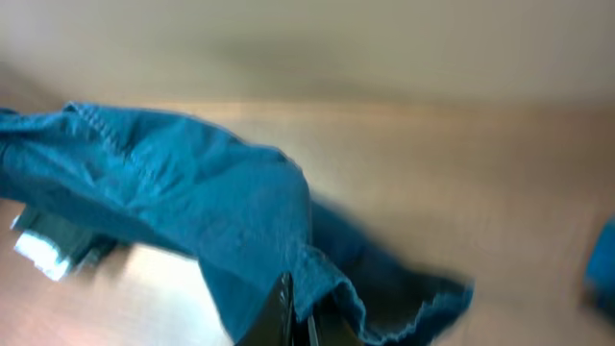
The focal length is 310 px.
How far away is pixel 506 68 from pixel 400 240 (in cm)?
26.7

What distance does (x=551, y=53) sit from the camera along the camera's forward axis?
36.5 centimetres

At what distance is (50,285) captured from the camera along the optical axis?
63.0 cm

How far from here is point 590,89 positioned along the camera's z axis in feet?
1.315

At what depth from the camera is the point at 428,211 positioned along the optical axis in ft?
1.443

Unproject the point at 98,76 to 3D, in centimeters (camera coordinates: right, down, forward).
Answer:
(-47.9, -22.2, 71.8)

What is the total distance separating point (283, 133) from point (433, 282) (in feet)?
1.155

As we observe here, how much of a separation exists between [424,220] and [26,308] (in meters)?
0.783

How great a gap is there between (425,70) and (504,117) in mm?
141

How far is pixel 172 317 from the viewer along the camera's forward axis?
1.663ft

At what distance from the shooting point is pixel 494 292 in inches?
14.73

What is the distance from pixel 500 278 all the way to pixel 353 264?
17.9cm

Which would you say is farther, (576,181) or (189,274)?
(189,274)

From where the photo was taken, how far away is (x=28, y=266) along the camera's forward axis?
67.8 cm

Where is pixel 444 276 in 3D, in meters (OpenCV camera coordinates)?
(0.180, 0.134, 0.399)

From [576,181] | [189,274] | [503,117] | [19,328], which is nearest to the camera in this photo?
[576,181]

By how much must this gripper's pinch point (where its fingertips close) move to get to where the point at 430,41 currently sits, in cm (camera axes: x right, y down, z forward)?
(15.9, -20.0, 29.8)

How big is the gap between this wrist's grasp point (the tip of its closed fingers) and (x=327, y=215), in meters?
0.384

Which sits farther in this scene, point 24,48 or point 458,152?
point 24,48

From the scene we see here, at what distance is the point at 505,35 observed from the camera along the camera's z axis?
1.167 ft

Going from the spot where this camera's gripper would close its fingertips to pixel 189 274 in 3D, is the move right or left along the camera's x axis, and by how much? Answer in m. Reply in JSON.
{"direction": "left", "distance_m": 0.196}

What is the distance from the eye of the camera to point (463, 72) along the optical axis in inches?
16.85

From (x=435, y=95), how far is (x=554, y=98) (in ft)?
0.510

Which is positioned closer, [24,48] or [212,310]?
[212,310]

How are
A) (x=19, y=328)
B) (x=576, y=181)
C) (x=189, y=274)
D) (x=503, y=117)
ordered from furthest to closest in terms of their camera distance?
1. (x=19, y=328)
2. (x=189, y=274)
3. (x=503, y=117)
4. (x=576, y=181)

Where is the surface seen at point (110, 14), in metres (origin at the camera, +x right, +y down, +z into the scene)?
(-0.312, -0.253, 0.497)

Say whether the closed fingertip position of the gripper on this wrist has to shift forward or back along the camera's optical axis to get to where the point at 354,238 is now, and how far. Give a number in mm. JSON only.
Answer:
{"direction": "forward", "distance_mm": 354}
